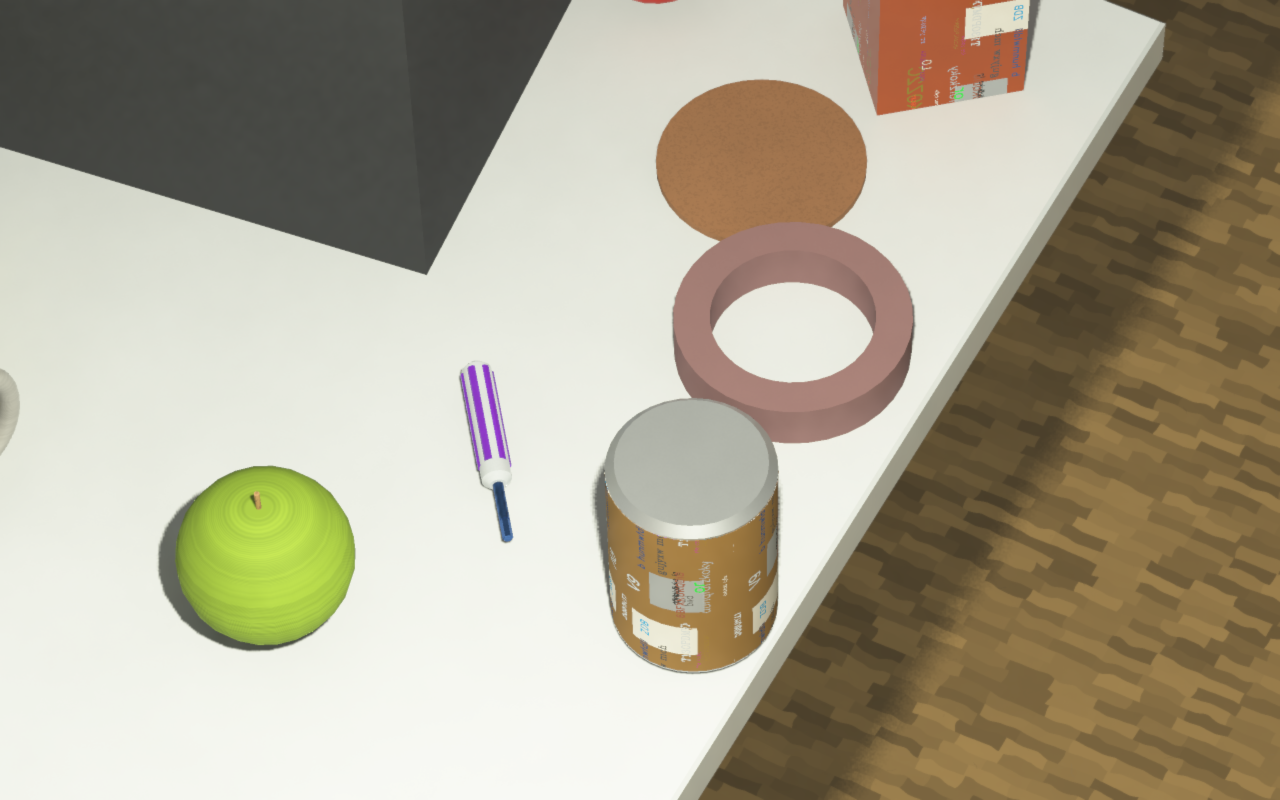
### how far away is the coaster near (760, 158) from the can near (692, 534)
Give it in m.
0.31

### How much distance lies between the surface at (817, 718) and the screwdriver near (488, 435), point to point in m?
1.03

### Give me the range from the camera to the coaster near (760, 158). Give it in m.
2.29

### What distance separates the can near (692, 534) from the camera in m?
2.04

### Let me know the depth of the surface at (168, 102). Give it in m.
2.23

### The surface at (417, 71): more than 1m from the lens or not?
yes

